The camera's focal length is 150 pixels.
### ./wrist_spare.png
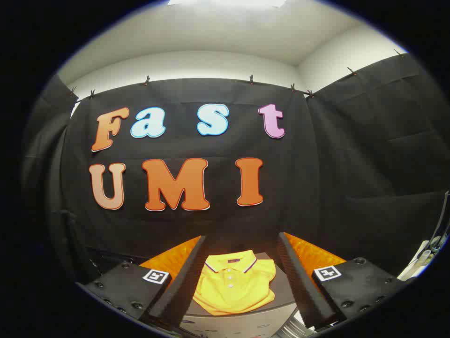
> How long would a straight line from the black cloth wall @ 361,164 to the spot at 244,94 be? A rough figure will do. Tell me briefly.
96 cm
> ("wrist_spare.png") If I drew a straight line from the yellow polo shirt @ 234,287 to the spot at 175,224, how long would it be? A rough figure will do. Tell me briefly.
About 60 cm apart.
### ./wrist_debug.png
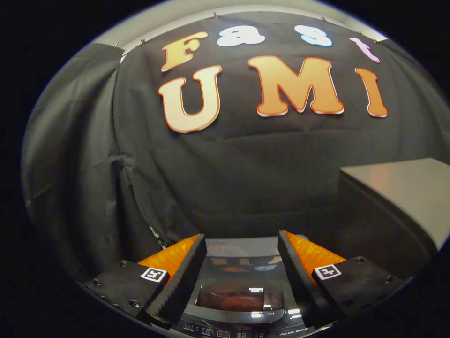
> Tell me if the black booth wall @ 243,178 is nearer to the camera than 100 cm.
Yes
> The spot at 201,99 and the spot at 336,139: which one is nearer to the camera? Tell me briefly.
The spot at 336,139, by the look of it.
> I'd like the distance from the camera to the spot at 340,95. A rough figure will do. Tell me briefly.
About 44 cm.
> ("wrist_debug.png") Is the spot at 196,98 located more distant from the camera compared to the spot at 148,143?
No
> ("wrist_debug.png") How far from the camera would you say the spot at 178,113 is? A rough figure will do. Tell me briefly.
Depth: 64 cm.
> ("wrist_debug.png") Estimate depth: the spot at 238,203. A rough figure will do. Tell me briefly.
Roughly 70 cm from the viewpoint.
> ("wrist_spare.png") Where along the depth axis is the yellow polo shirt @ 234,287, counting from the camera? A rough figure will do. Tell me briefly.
27 cm, roughly.
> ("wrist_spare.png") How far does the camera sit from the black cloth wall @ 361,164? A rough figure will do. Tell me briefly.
Depth: 62 cm.
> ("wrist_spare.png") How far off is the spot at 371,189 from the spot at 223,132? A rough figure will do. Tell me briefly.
Roughly 96 cm in a straight line.
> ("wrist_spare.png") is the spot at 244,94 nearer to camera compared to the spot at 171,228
No
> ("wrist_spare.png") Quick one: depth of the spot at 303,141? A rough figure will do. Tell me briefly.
About 97 cm.
